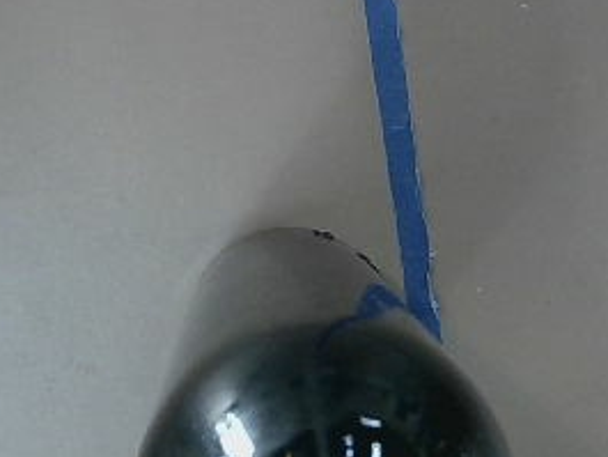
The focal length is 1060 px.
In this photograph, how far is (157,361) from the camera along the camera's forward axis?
344 mm

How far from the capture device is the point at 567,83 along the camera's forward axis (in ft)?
1.104

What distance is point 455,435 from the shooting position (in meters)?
0.186

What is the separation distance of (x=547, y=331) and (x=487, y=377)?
0.081 ft

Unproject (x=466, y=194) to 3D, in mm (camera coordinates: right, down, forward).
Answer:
(52, -11, 340)

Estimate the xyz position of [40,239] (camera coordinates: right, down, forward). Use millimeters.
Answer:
(-83, 4, 336)

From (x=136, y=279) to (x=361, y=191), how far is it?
77 mm

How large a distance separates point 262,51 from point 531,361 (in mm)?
134

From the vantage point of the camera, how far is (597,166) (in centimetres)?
34.1

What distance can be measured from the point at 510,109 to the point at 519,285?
0.189 feet

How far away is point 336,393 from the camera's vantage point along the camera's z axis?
179 millimetres

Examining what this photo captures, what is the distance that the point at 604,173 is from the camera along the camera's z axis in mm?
341

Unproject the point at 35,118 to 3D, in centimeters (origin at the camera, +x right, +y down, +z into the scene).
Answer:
(-8.3, -3.4, 33.0)

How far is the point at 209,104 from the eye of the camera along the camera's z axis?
0.332 m

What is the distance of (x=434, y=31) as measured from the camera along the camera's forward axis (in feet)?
1.088

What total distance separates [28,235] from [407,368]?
0.595 feet

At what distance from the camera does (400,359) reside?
0.627 ft

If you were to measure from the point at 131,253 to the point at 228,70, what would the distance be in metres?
0.066
